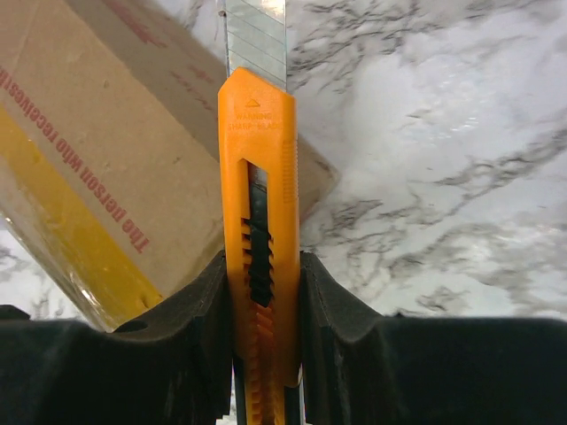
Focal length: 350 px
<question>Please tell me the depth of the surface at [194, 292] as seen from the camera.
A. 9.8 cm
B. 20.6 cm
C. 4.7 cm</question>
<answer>A.</answer>
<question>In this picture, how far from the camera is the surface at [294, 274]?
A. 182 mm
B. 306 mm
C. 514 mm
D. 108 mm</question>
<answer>D.</answer>
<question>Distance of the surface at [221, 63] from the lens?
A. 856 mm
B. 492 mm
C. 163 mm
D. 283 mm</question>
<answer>D.</answer>
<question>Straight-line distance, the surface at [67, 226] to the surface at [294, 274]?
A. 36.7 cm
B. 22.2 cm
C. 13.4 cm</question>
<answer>C.</answer>
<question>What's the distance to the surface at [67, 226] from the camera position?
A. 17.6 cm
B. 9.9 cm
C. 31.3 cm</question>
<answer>A.</answer>
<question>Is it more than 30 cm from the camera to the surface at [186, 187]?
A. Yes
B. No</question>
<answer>B.</answer>
